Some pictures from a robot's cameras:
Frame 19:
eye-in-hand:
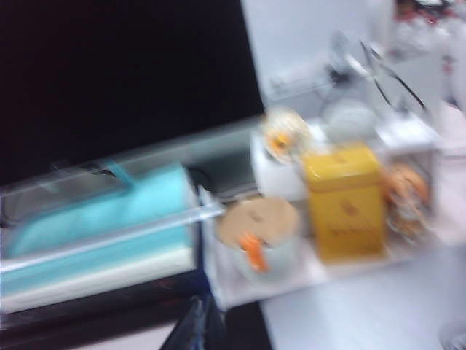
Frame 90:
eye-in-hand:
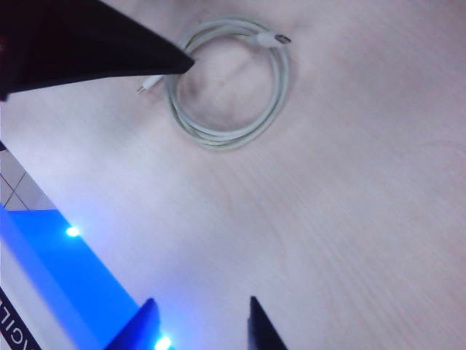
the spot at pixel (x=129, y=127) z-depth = 240 mm
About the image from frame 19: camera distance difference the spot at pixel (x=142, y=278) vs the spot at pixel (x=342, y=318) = 75 mm
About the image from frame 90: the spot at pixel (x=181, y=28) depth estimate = 225 mm
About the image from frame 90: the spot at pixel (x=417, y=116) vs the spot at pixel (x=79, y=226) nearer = the spot at pixel (x=417, y=116)
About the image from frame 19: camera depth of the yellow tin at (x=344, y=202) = 390 mm
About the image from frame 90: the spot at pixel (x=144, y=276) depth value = 237 mm
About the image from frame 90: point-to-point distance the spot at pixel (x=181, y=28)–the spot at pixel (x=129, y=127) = 77 mm
